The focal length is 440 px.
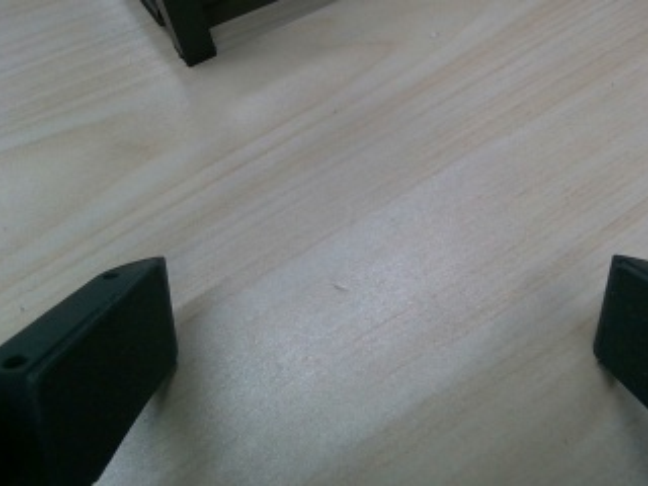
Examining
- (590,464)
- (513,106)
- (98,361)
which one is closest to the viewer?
(98,361)

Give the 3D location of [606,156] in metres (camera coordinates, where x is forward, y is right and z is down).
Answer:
(0.156, 0.103, -0.032)

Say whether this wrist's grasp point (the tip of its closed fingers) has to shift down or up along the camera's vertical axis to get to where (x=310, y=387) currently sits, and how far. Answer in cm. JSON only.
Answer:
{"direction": "down", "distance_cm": 3.4}

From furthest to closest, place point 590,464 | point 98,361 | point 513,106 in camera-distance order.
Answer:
point 513,106 → point 590,464 → point 98,361

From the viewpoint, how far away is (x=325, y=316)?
0.134 meters

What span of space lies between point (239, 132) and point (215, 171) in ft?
0.059

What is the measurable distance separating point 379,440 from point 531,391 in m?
0.045

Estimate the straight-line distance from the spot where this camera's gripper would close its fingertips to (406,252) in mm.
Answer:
33

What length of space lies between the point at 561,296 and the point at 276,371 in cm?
9.0

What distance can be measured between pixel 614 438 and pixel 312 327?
8.5 cm

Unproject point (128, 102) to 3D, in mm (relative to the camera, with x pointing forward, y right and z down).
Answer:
(174, -76, -55)

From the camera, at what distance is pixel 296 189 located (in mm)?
154

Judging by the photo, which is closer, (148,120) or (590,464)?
(590,464)

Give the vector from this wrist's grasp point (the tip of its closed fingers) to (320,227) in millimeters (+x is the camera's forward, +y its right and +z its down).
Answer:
(35, -15, -13)

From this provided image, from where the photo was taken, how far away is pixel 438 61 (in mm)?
179

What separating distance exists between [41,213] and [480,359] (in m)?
0.151

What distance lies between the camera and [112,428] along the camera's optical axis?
0.077 m

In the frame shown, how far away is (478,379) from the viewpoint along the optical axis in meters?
0.124

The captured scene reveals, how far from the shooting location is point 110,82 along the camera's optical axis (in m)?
0.179

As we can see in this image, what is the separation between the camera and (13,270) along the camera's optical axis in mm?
144

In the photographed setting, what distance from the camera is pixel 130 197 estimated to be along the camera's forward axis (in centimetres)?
15.5

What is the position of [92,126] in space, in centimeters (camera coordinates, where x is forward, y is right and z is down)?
(16.9, -8.8, -4.4)

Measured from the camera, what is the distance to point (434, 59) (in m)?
0.179

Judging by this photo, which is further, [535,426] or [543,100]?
[543,100]

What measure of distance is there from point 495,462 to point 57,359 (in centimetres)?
10.6

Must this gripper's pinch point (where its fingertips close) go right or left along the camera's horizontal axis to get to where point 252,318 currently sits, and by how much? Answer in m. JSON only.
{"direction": "left", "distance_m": 0.036}

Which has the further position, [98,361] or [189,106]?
[189,106]
